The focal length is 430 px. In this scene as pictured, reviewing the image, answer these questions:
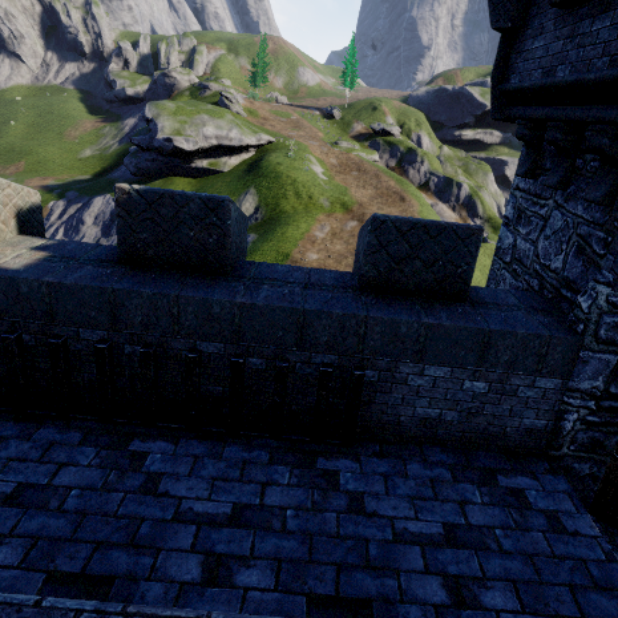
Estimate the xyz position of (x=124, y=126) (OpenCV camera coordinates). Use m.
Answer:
(-28.11, -28.10, 63.68)

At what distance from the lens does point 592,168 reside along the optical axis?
193 inches

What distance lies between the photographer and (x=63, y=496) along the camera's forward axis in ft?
14.5

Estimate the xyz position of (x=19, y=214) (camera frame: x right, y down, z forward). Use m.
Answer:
(-3.90, -1.31, 5.82)

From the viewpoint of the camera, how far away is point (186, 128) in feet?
139

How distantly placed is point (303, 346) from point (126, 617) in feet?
9.31

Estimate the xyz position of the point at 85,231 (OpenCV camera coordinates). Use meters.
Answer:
(-21.99, -7.87, 42.51)

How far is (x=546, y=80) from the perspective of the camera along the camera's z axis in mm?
5071

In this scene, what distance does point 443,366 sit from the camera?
4965mm

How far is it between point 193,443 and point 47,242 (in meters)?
3.27

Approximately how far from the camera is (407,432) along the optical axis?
213 inches

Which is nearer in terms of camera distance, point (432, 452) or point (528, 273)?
point (432, 452)

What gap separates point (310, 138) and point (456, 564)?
175ft

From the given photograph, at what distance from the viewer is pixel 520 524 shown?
4.57 meters

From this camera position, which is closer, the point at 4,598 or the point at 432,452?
the point at 4,598

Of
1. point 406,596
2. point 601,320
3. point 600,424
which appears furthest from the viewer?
point 600,424

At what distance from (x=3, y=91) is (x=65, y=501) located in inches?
3536

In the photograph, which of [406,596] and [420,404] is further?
[420,404]

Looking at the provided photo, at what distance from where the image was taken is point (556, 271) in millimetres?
5571

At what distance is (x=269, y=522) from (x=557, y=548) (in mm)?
2840

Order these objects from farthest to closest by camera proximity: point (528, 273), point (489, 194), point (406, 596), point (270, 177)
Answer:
point (489, 194) > point (270, 177) > point (528, 273) > point (406, 596)

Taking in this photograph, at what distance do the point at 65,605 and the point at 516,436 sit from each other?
4792 millimetres

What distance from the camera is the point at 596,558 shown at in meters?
4.30
